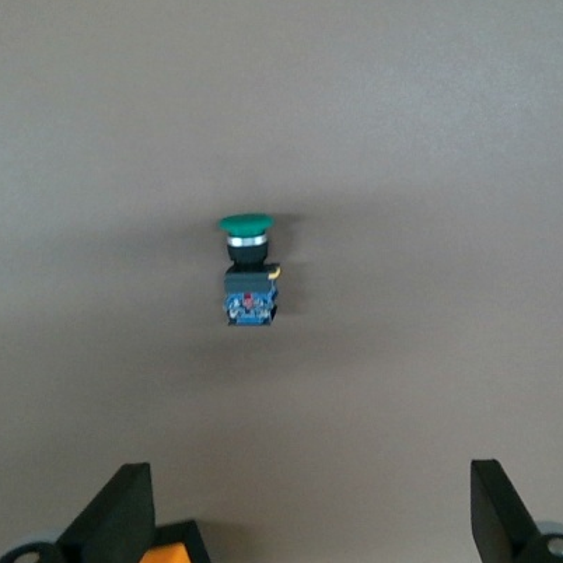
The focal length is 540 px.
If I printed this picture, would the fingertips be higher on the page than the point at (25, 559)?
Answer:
Yes.
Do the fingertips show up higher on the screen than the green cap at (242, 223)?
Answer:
No.
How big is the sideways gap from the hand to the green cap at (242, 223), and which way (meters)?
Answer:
Left by 0.062 meters.
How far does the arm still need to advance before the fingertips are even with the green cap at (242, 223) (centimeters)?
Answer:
23.7 centimeters.
